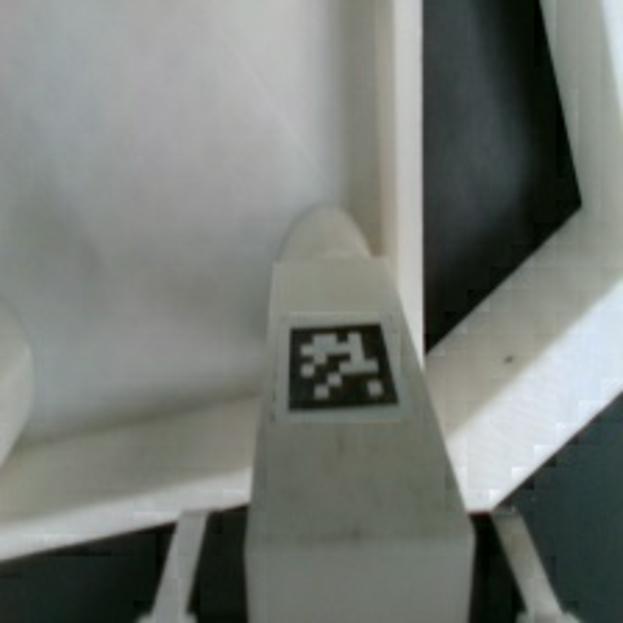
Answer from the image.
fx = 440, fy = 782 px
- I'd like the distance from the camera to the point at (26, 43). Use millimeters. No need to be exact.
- 125 millimeters
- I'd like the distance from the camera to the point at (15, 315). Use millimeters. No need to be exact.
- 144 millimeters
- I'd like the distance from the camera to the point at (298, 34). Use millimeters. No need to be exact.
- 130 millimeters
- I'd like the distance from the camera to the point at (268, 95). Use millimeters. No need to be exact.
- 133 millimeters
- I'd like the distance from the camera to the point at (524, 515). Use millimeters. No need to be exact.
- 175 millimeters
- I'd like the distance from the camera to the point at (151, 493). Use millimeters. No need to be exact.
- 139 millimeters
